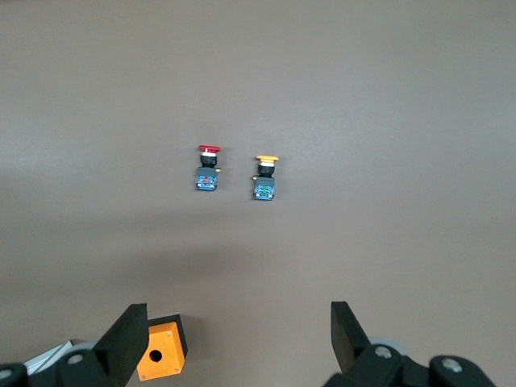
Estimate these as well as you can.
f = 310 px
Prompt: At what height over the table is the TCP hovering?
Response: 407 mm

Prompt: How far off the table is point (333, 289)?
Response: 0 mm

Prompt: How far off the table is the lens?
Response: 566 mm

